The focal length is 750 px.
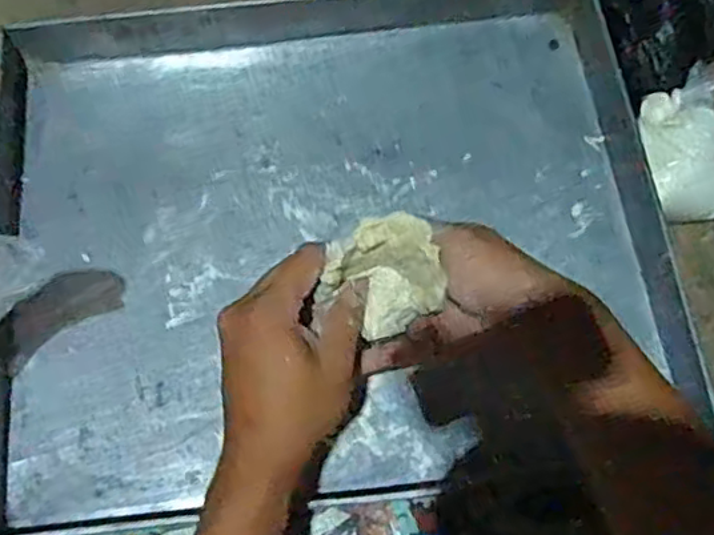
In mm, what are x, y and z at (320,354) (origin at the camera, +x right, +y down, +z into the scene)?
(-21, 49, 420)

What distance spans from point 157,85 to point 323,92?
0.473 ft

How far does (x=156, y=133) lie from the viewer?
640mm

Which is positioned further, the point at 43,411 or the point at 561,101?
the point at 561,101

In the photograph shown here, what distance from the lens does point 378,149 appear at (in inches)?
25.28

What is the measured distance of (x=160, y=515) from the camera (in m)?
0.528

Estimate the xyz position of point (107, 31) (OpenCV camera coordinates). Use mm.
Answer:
(-216, -204, 644)

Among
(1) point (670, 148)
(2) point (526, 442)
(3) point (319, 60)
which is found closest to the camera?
(2) point (526, 442)

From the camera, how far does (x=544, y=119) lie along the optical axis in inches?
25.58

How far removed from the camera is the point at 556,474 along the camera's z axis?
533 mm

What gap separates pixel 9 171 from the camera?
61.1 centimetres

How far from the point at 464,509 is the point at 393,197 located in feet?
0.827

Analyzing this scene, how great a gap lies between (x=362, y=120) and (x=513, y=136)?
131 millimetres

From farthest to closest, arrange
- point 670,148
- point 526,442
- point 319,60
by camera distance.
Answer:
1. point 319,60
2. point 670,148
3. point 526,442

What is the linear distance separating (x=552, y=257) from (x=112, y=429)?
36.9 cm

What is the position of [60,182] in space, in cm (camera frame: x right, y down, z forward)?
(-24.4, -7.0, 61.4)

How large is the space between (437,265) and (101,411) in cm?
29.1

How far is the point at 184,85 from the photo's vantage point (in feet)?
2.145

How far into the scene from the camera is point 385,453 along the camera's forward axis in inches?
21.69

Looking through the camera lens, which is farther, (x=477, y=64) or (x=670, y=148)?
(x=477, y=64)

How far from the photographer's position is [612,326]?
0.419 m

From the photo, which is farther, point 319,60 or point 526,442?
point 319,60

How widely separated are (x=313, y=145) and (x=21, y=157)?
24.3 cm
